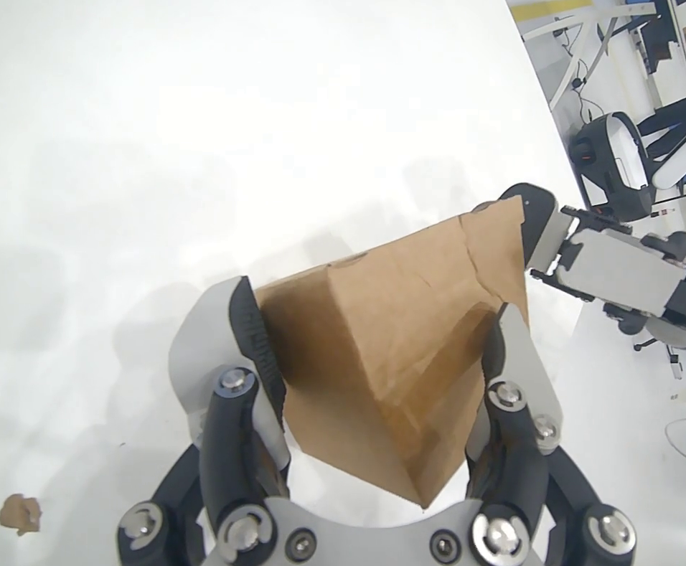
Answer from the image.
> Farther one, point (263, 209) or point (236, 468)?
point (263, 209)
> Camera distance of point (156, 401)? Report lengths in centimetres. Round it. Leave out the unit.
13
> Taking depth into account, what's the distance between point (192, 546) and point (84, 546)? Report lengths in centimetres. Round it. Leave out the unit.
7
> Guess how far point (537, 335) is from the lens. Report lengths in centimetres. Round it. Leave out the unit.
32
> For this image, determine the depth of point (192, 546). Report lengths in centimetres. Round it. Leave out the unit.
7
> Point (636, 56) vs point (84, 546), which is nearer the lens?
point (84, 546)
